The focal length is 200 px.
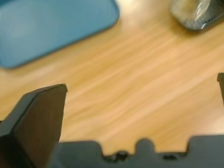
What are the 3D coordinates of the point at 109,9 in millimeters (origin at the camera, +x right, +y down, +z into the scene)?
(-2, -139, 385)

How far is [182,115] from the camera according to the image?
11.24 inches

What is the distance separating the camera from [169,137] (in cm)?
27.7

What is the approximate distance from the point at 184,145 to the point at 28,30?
1.128 feet

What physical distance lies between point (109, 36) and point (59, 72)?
0.361 feet

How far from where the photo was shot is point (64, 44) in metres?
0.36

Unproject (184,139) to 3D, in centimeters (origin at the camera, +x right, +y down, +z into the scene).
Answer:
(10.5, 8.1, 27.1)

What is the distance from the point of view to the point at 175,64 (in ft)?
1.05

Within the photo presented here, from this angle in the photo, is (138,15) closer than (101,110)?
No

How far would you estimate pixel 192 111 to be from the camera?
0.28 meters

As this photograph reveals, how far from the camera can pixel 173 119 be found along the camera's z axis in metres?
0.29

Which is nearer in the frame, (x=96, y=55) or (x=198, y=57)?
(x=198, y=57)

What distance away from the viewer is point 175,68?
0.32m

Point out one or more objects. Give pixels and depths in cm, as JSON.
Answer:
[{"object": "coffee", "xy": [192, 0], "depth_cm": 28.5}]

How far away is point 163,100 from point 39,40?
24.7cm

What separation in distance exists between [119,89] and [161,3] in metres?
0.19

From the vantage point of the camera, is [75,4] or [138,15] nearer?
[138,15]

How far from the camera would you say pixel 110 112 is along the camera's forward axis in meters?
0.31
